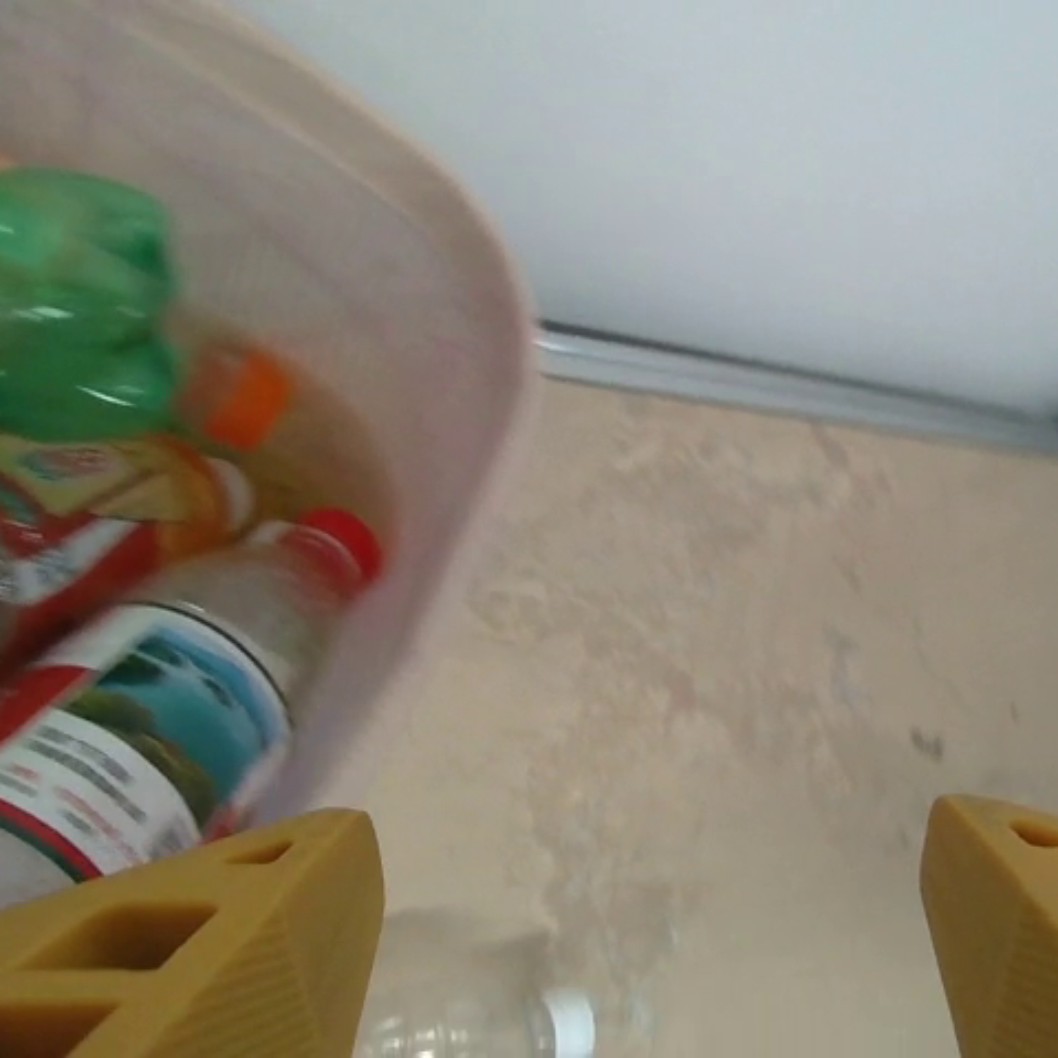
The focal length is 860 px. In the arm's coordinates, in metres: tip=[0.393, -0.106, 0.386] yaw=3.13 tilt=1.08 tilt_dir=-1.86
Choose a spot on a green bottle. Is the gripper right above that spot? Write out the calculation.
Green bottle: at (56, 258)
Going straight down, the gripper lands at: (261, 1000)
Offset right in the image ≈ -0.104 m
Offset up in the image ≈ 0.129 m
Image right, in the arm's axes = (cos(yaw), sin(yaw)) = (cos(3.13), sin(3.13)) = (-1.000, 0.012)
Image up, in the arm's axes = (-sin(yaw), cos(yaw)) = (-0.012, -1.000)
Move = offset right · image right + offset up · image up = -0.104 · (-1.000, 0.012) + 0.129 · (-0.012, -1.000) = (0.102, -0.130) m
Target = tip + move = (0.393, -0.106) + (0.102, -0.130) = (0.495, -0.236) m
Length of the move = √(0.102² + (-0.130)²) = 0.165 m
Lined up (within 0.02 m)? 0.165 ≥ 0.02, so no
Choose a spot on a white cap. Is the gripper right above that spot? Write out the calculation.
White cap: at (569, 1008)
Going straight down, the gripper lands at: (261, 1000)
Offset right in the image ≈ 0.126 m
Offset up in the image ≈ -0.001 m
Image right, in the arm's axes = (cos(yaw), sin(yaw)) = (cos(3.13), sin(3.13)) = (-1.000, 0.012)
Image up, in the arm's axes = (-sin(yaw), cos(yaw)) = (-0.012, -1.000)
Move = offset right · image right + offset up · image up = 0.126 · (-1.000, 0.012) + (-0.001) · (-0.012, -1.000) = (-0.126, 0.003) m
Target = tip + move = (0.393, -0.106) + (-0.126, 0.003) = (0.267, -0.103) m
Length of the move = √((-0.126)² + 0.003²) = 0.126 m
Lined up (within 0.02 m)? 0.126 ≥ 0.02, so no
